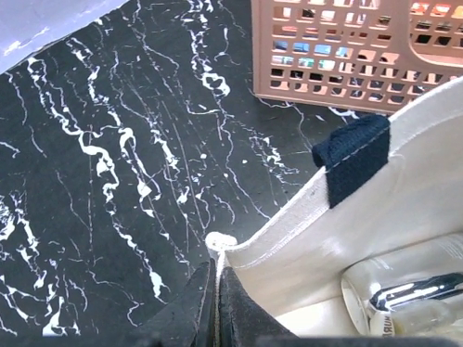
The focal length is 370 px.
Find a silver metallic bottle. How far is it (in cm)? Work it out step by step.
Pixel: (442, 280)
Endpoints: (426, 241), (449, 324)
Size in the image = sqrt((449 - 426)^2 + (324 - 241)^2) = 86 px
Actual size ≈ 7.2 cm
Distance = focal length * actual size / size in the image = 370 * 7.2 / 86 = 31.0 cm
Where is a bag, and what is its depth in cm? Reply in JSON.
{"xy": [460, 181], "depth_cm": 26.5}
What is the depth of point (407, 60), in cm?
33.2
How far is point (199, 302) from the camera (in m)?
0.099
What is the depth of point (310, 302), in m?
0.348
